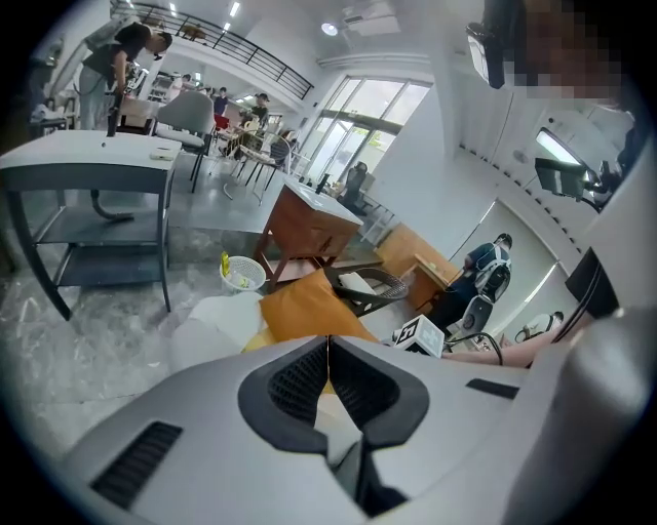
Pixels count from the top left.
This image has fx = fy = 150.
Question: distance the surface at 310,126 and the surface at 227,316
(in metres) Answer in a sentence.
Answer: Going straight from the surface at 310,126 to the surface at 227,316 covers 6.611 metres.

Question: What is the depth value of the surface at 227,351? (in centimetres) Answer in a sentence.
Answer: Seen from the camera, the surface at 227,351 lies at a depth of 46.4 centimetres.

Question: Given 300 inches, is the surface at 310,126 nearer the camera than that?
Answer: yep

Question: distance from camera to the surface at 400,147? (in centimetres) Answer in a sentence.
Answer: The z-distance from the camera to the surface at 400,147 is 286.0 centimetres.

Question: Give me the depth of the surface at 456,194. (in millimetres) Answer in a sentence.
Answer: The distance from the camera to the surface at 456,194 is 2319 millimetres.

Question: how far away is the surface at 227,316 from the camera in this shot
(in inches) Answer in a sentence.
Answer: From the lens, the surface at 227,316 is about 23.5 inches away.

